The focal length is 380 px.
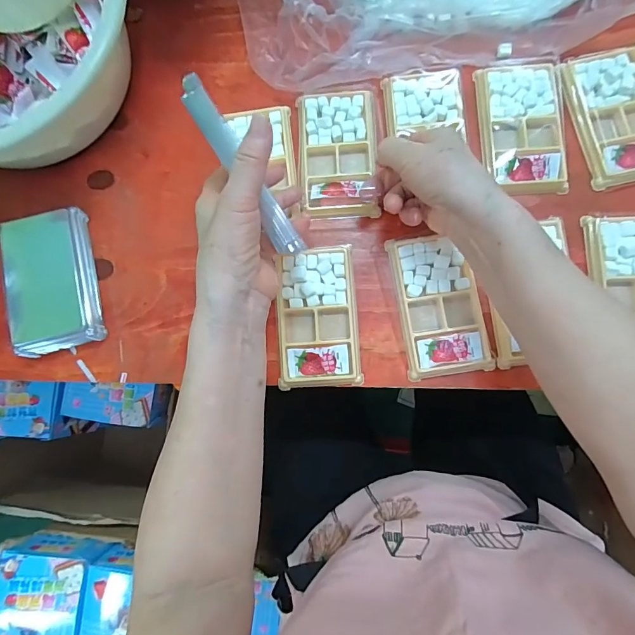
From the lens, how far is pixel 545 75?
389 mm

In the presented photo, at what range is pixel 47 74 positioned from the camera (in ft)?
1.214

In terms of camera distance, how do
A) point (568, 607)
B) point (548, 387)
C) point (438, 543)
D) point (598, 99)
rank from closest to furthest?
1. point (568, 607)
2. point (548, 387)
3. point (438, 543)
4. point (598, 99)

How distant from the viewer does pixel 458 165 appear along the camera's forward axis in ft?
0.926

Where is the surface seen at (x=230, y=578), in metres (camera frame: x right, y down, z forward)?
(-0.060, 0.180, 0.264)

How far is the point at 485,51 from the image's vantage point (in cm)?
40.5

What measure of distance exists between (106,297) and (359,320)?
267 millimetres

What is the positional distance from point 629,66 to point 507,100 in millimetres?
123

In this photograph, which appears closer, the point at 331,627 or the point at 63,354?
the point at 331,627

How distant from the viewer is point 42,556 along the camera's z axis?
0.631 metres

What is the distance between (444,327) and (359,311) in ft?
0.269

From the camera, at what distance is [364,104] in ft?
1.300

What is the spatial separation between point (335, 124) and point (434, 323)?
22.8cm

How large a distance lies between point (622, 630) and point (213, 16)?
0.623 metres

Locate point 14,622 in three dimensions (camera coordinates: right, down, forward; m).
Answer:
(-0.480, 0.483, 0.606)

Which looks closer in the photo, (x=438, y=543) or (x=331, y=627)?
(x=331, y=627)

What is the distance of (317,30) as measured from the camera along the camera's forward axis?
0.382m

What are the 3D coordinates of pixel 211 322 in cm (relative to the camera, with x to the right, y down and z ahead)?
(-7.2, 0.4, 26.1)

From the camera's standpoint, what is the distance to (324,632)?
25.1 cm

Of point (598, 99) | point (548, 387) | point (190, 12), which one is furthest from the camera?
point (190, 12)

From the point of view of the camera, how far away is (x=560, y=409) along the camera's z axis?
286 millimetres

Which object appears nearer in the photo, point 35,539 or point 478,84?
point 478,84

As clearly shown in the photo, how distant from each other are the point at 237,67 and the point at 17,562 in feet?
2.664
